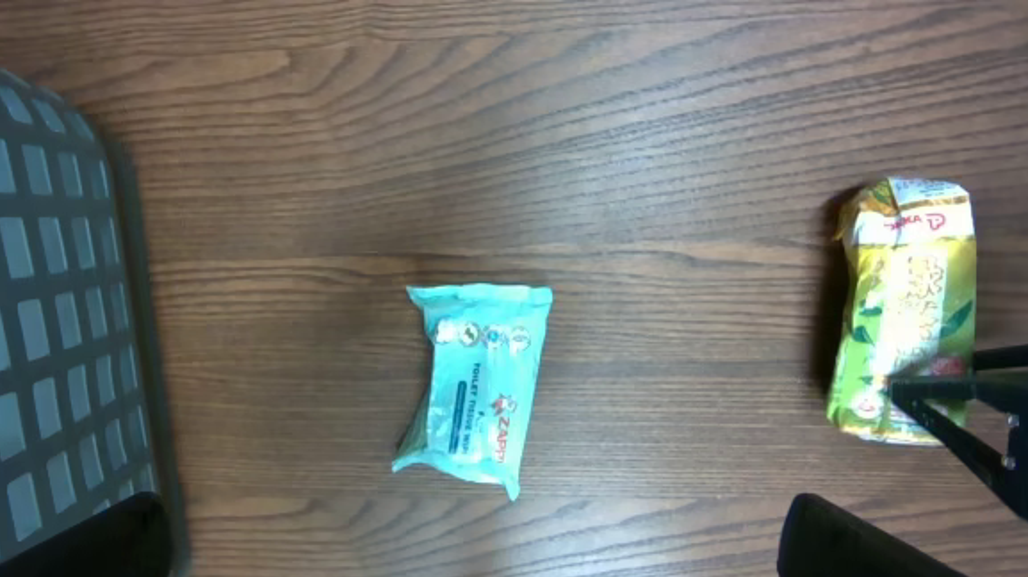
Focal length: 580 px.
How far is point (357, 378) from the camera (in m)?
0.37
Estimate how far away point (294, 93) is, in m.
0.34
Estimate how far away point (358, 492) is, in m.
0.39
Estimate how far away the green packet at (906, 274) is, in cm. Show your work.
Physical span ≈ 14.1 cm
Opposite edges: (896, 442), (912, 181)
Apparent span = √((912 − 896)² + (442 − 181)²) = 261 px
Depth = focal length × physical span ÷ apparent span = 580 × 14.1 ÷ 261 = 31.3 cm
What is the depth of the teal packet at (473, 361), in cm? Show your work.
Physical span ≈ 11.8 cm
Opposite edges: (463, 479), (481, 283)
Apparent span = √((481 − 463)² + (479 − 283)²) = 197 px
Depth = focal length × physical span ÷ apparent span = 580 × 11.8 ÷ 197 = 34.7 cm
